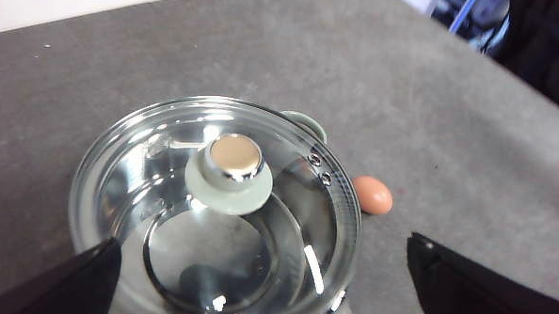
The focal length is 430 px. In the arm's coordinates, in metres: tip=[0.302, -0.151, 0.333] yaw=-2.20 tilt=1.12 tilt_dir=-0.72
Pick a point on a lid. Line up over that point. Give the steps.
Lid: at (230, 209)
Spot straight below the gripper: below the picture
Gap right in the picture ≈ 0.000 m
Gap up in the picture ≈ 0.124 m
Picture right, in the arm's axes = (cos(yaw), sin(yaw)) = (cos(-2.20), sin(-2.20)) = (-0.589, -0.808)
Picture up, in the arm's axes = (-sin(yaw), cos(yaw)) = (0.808, -0.589)
Move = gap right × picture right + gap up × picture up = 0.000 × (-0.589, -0.808) + 0.124 × (0.808, -0.589) = (0.100, -0.073) m
New position = tip + move = (0.302, -0.151) + (0.100, -0.073) = (0.402, -0.224) m
Distance to move = √(0.100² + (-0.073)²) = 0.124 m
Lined up before the move (within 0.02 m)? 0.124 ≥ 0.02, so no
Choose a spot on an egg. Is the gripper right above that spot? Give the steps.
Egg: at (375, 199)
Spot straight below the gripper: below the picture
Gap right in the picture ≈ 0.194 m
Gap up in the picture ≈ 0.262 m
Picture right, in the arm's axes = (cos(yaw), sin(yaw)) = (cos(-2.20), sin(-2.20)) = (-0.589, -0.808)
Picture up, in the arm's axes = (-sin(yaw), cos(yaw)) = (0.808, -0.589)
Move = gap right × picture right + gap up × picture up = 0.194 × (-0.589, -0.808) + 0.262 × (0.808, -0.589) = (0.097, -0.311) m
New position = tip + move = (0.302, -0.151) + (0.097, -0.311) = (0.399, -0.462) m
Distance to move = √(0.097² + (-0.311)²) = 0.326 m
Lined up (within 0.02 m)? 0.326 ≥ 0.02, so no
